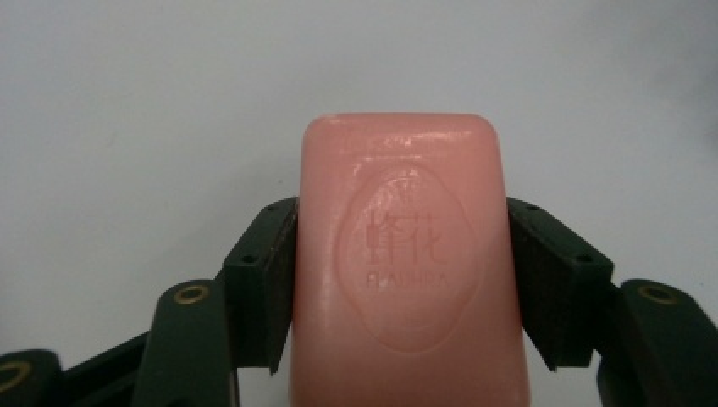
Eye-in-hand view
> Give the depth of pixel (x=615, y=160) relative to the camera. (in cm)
16.5
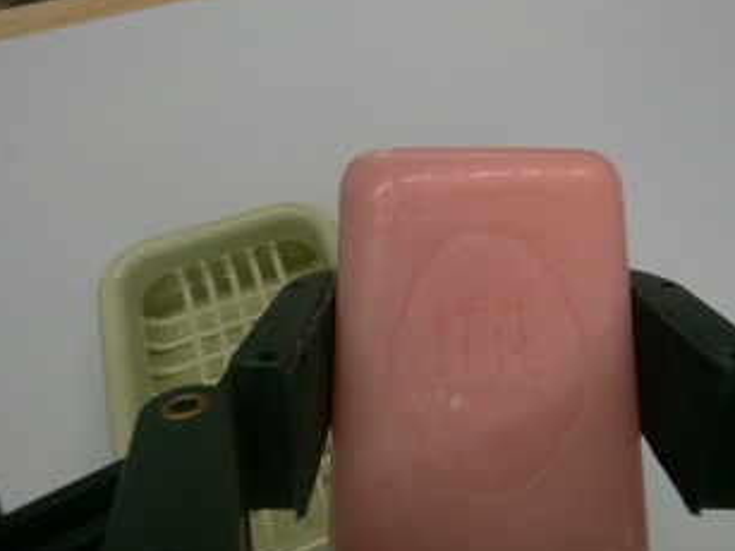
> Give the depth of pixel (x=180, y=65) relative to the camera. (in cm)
29.8
